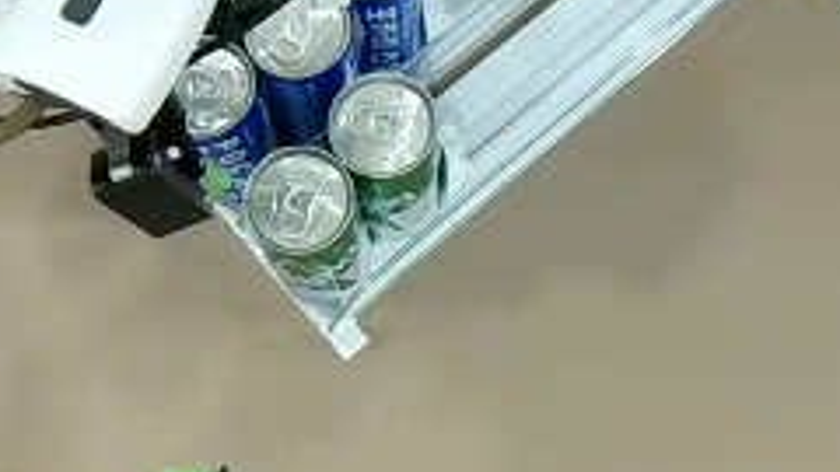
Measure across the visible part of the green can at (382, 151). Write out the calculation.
Real size ≈ 4.9 cm
Opposite edges: (336, 159), (440, 142)
Size in pixels = sqrt((440 - 336)^2 + (159 - 142)^2) = 105 px
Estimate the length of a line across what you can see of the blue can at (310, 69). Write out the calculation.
Real size ≈ 4.7 cm
Opposite edges: (262, 86), (355, 54)
Size in pixels = sqrt((355 - 262)^2 + (86 - 54)^2) = 98 px
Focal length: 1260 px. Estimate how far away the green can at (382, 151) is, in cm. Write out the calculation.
Depth = focal length * real size / size in pixels = 1260 * 4.9 / 105 = 58.8 cm
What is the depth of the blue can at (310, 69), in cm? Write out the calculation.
Depth = focal length * real size / size in pixels = 1260 * 4.7 / 98 = 60.4 cm
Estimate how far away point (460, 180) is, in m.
0.720
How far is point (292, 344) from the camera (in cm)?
69.3
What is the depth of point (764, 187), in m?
0.735
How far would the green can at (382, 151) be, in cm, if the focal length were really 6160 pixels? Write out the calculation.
Depth = focal length * real size / size in pixels = 6160 * 4.9 / 105 = 287.5 cm
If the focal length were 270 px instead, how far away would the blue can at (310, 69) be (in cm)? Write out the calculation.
Depth = focal length * real size / size in pixels = 270 * 4.7 / 98 = 12.9 cm
